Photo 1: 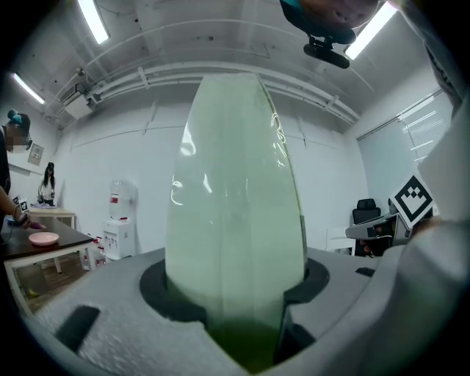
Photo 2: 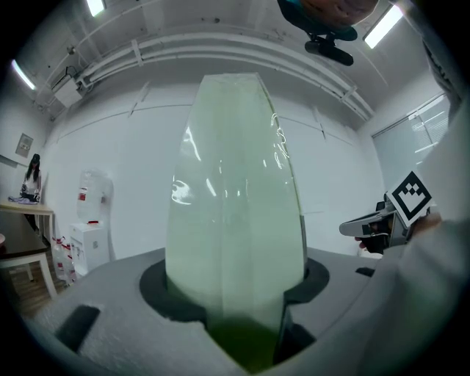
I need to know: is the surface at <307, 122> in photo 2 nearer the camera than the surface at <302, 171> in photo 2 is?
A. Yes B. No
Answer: B
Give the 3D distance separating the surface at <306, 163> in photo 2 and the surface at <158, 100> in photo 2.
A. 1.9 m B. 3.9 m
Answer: A
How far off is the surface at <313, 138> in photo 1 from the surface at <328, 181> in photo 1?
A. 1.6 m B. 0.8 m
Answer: B
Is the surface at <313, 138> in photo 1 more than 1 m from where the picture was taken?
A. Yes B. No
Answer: A
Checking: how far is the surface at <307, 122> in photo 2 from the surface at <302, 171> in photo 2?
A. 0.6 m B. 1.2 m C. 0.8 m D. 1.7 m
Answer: C
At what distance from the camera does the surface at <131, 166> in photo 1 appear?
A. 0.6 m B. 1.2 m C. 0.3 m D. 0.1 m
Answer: B
